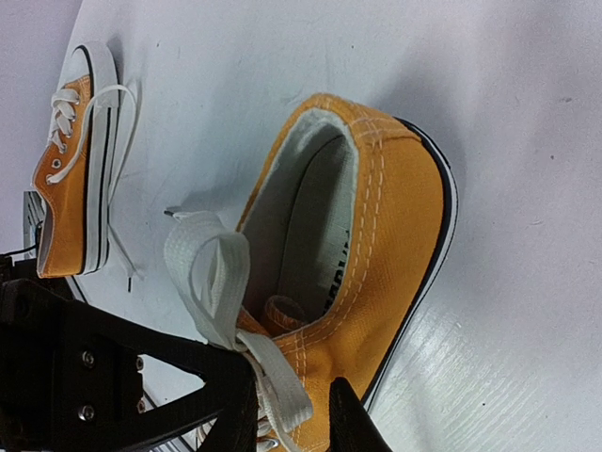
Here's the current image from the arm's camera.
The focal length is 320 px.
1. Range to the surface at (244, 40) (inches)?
About 6.9 in from the camera.
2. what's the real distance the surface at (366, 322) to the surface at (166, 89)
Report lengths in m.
Around 0.219 m.
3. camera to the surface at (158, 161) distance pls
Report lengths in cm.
Looks like 23.2 cm.
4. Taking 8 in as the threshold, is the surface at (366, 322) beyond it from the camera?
Nope.
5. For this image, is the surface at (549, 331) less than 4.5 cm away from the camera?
Nope.
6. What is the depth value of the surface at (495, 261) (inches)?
The camera is 4.4 in from the surface at (495, 261).
